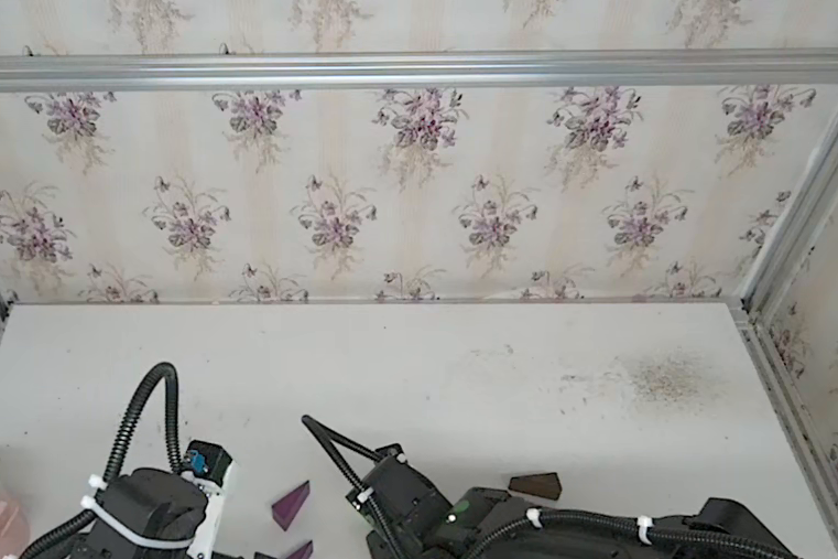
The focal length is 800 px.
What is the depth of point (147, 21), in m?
0.942
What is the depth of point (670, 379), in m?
1.141
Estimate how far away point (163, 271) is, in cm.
120.8
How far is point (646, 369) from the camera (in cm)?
115.2
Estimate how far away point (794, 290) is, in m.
1.207
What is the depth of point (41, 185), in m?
1.104
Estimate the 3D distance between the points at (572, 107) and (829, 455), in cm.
59.7
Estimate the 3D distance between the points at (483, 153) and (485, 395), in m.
0.329
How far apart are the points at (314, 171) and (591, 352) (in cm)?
47.8
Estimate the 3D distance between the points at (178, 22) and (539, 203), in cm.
53.9
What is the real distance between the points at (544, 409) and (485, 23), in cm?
49.9
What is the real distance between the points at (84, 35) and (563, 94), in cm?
59.3
